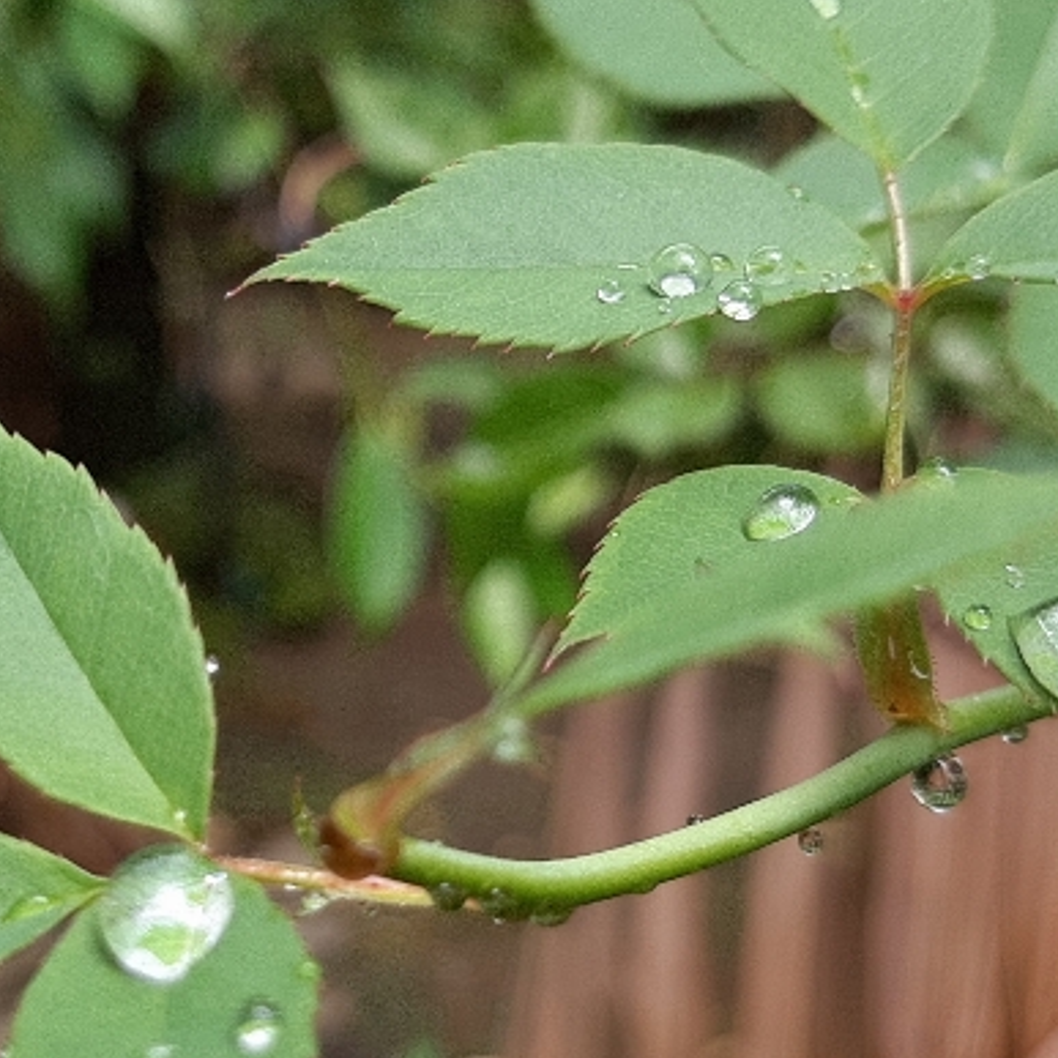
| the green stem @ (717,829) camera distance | 5.9 in. |
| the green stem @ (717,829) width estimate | 0.1 in. |
